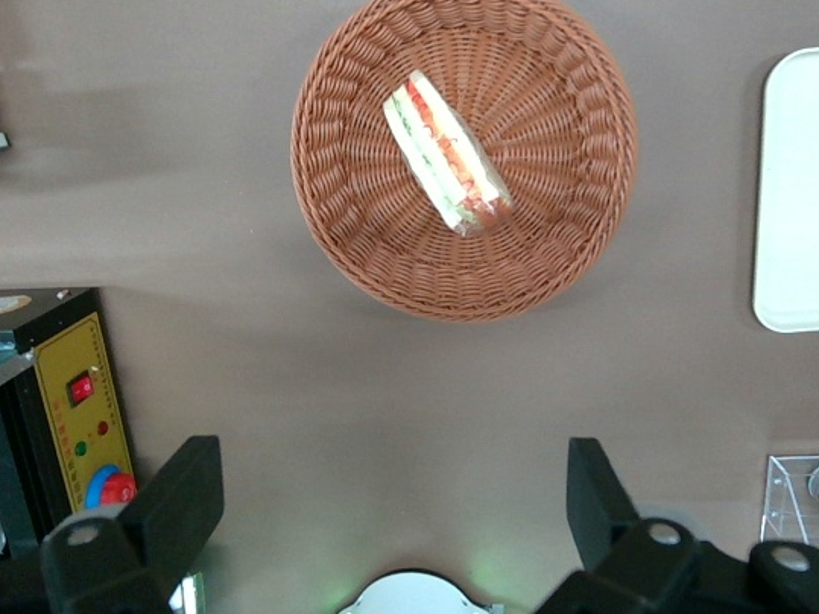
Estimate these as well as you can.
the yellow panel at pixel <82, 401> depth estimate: 57.6cm
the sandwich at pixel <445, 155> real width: 5.4cm
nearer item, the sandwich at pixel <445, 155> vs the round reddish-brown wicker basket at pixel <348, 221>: The sandwich
